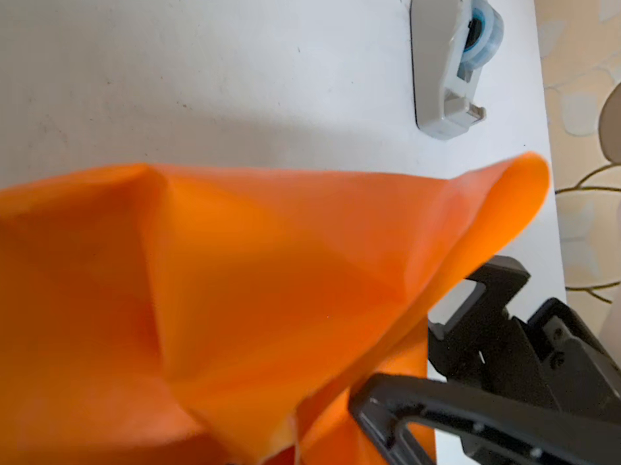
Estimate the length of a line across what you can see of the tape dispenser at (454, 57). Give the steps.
Actual size ≈ 6.8 cm
Edge pixels: (411, 59), (493, 56)
Apparent size = √((493 − 411)² + (59 − 56)²) = 82 px
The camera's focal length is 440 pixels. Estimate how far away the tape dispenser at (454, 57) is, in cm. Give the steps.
Distance from the camera = focal length × actual size ÷ apparent size = 440 × 6.8 ÷ 82 = 36.5 cm
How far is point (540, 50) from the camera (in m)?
0.672
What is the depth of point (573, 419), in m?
0.129
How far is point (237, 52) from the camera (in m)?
0.261
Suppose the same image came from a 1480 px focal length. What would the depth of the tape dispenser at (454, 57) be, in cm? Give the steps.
Distance from the camera = focal length × actual size ÷ apparent size = 1480 × 6.8 ÷ 82 = 122.7 cm
